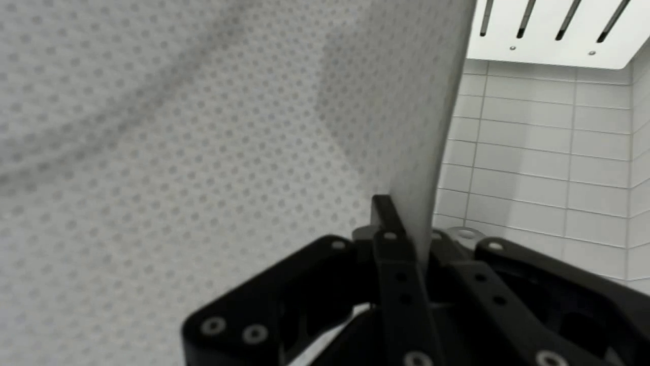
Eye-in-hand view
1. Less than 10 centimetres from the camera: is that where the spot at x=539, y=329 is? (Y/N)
Y
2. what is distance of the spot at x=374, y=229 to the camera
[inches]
The spot at x=374, y=229 sits about 5.8 inches away.
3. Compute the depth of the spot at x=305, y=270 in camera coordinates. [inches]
Depth: 4.2 inches.
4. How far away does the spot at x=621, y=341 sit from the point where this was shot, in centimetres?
The camera is 9.1 centimetres from the spot at x=621, y=341.
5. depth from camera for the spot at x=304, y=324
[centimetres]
Estimated at 10.8 centimetres.
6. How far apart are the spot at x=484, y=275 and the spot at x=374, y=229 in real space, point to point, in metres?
About 0.053 metres apart.
